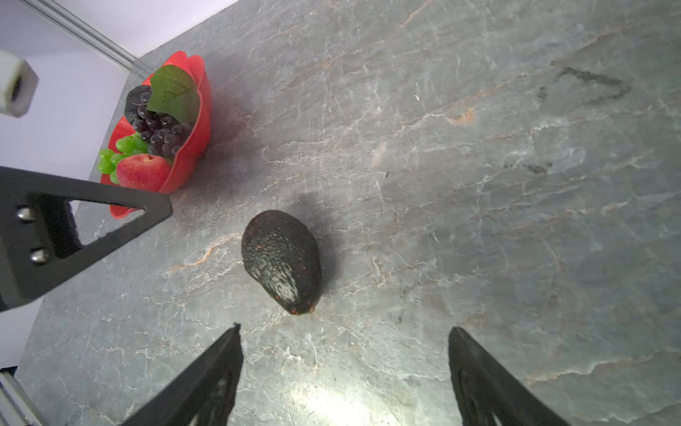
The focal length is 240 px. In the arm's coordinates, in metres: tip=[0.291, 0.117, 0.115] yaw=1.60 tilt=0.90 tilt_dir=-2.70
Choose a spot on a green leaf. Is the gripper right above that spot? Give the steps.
Green leaf: at (173, 99)
Where the gripper would land: (402, 318)
Gap right in the image: about -0.298 m
Gap up in the image: about 0.266 m
Image right, in the arm's axes = (cos(yaw), sin(yaw)) = (cos(1.60), sin(1.60)) = (-0.029, 1.000)
Image up, in the arm's axes = (-sin(yaw), cos(yaw)) = (-1.000, -0.029)
Move = gap right * image right + gap up * image up = -0.298 * (-0.029, 1.000) + 0.266 * (-1.000, -0.029) = (-0.257, -0.306) m
New position = tip + move = (0.291, 0.117) + (-0.257, -0.306) = (0.034, -0.189) m
Distance to move = sqrt((-0.257)^2 + (-0.306)^2) = 0.400 m
Lined up (within 0.02 m)? 0.400 >= 0.02, so no
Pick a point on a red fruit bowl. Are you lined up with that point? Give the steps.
Red fruit bowl: at (195, 145)
Where the gripper would land: (402, 318)
Gap right in the image: about -0.249 m
Gap up in the image: about 0.189 m
Image right, in the arm's axes = (cos(yaw), sin(yaw)) = (cos(1.60), sin(1.60)) = (-0.029, 1.000)
Image up, in the arm's axes = (-sin(yaw), cos(yaw)) = (-1.000, -0.029)
Move = gap right * image right + gap up * image up = -0.249 * (-0.029, 1.000) + 0.189 * (-1.000, -0.029) = (-0.182, -0.254) m
New position = tip + move = (0.291, 0.117) + (-0.182, -0.254) = (0.109, -0.137) m
Distance to move = sqrt((-0.182)^2 + (-0.254)^2) = 0.312 m
Lined up (within 0.02 m)? 0.312 >= 0.02, so no
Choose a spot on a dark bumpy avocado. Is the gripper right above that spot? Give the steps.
Dark bumpy avocado: at (280, 252)
Where the gripper would land: (402, 318)
Gap right in the image: about -0.079 m
Gap up in the image: about 0.045 m
Image right, in the arm's axes = (cos(yaw), sin(yaw)) = (cos(1.60), sin(1.60)) = (-0.029, 1.000)
Image up, in the arm's axes = (-sin(yaw), cos(yaw)) = (-1.000, -0.029)
Move = gap right * image right + gap up * image up = -0.079 * (-0.029, 1.000) + 0.045 * (-1.000, -0.029) = (-0.043, -0.080) m
New position = tip + move = (0.291, 0.117) + (-0.043, -0.080) = (0.248, 0.037) m
Distance to move = sqrt((-0.043)^2 + (-0.080)^2) = 0.091 m
Lined up (within 0.02 m)? 0.091 >= 0.02, so no
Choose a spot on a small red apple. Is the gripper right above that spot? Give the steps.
Small red apple: at (143, 170)
Where the gripper would land: (402, 318)
Gap right in the image: about -0.284 m
Gap up in the image: about 0.147 m
Image right, in the arm's axes = (cos(yaw), sin(yaw)) = (cos(1.60), sin(1.60)) = (-0.029, 1.000)
Image up, in the arm's axes = (-sin(yaw), cos(yaw)) = (-1.000, -0.029)
Move = gap right * image right + gap up * image up = -0.284 * (-0.029, 1.000) + 0.147 * (-1.000, -0.029) = (-0.139, -0.288) m
New position = tip + move = (0.291, 0.117) + (-0.139, -0.288) = (0.152, -0.171) m
Distance to move = sqrt((-0.139)^2 + (-0.288)^2) = 0.320 m
Lined up (within 0.02 m)? 0.320 >= 0.02, so no
